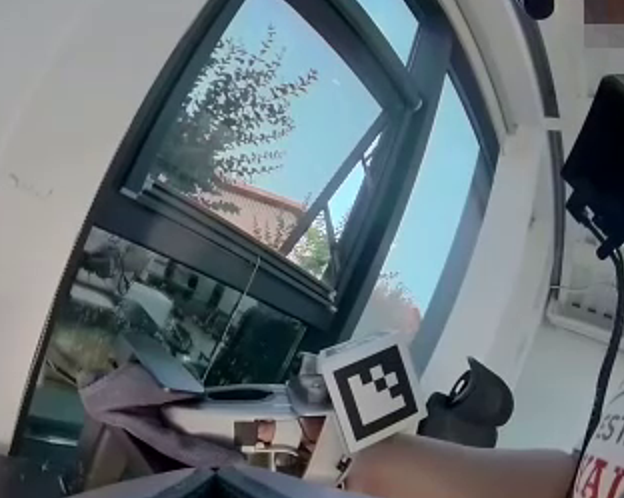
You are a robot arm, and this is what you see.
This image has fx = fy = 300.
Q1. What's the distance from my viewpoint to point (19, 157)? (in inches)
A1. 7.6 inches

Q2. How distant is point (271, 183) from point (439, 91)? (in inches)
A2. 33.6 inches

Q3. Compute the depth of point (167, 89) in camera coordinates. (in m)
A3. 0.543 meters

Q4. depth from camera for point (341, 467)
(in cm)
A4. 17.5 centimeters

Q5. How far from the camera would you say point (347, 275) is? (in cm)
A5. 100.2 centimeters

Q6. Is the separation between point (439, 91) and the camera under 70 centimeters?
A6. nope

